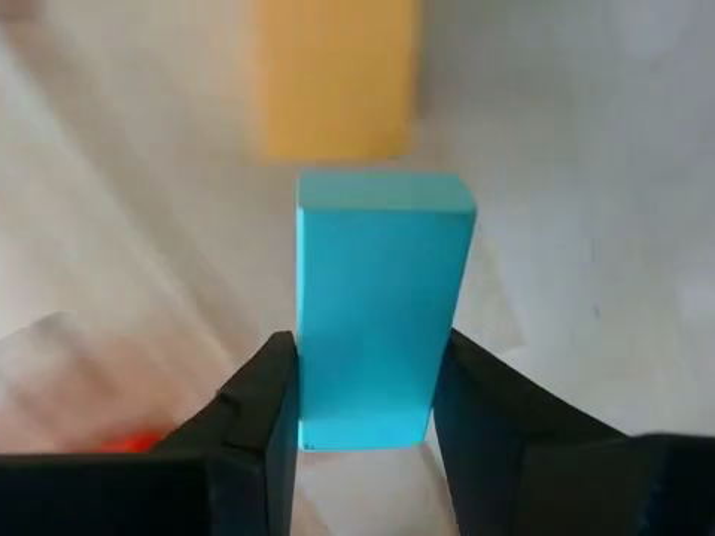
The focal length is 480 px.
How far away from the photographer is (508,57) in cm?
11.6

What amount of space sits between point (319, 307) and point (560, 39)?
0.280 ft

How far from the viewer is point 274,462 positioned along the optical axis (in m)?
0.075

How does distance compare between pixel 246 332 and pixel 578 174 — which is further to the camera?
pixel 246 332

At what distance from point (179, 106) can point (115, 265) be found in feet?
0.179

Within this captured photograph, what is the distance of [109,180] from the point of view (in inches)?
5.10

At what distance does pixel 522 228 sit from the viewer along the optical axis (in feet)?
0.452

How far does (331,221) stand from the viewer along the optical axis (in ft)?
0.252

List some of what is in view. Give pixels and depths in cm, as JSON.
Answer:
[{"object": "teal block", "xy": [382, 304], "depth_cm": 8.6}]

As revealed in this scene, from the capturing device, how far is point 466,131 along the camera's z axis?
4.90 inches

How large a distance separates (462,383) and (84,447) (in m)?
0.166

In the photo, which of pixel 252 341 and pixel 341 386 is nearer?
pixel 341 386

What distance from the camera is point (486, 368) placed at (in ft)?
0.283

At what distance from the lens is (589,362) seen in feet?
0.528

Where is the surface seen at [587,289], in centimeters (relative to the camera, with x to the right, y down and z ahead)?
(6.7, 0.6, 14.7)

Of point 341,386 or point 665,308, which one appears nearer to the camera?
point 341,386

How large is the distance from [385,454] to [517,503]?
12.5 centimetres

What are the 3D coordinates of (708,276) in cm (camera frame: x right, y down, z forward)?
(10.0, 0.2, 14.6)
